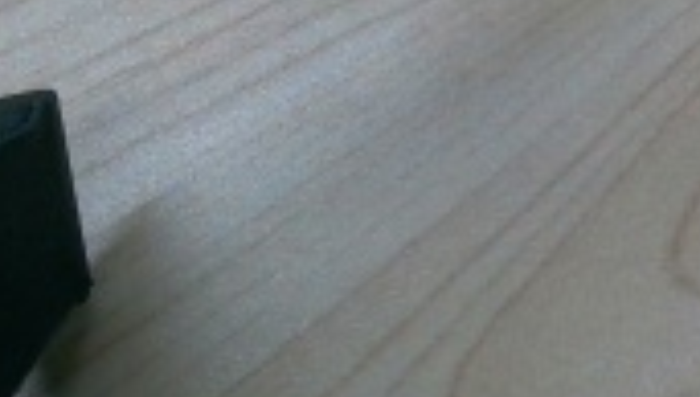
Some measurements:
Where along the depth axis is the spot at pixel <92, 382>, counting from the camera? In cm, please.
about 11.1 centimetres
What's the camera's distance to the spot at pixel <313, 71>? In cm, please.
about 12.2 centimetres
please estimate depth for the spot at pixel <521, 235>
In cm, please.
about 11.2 centimetres
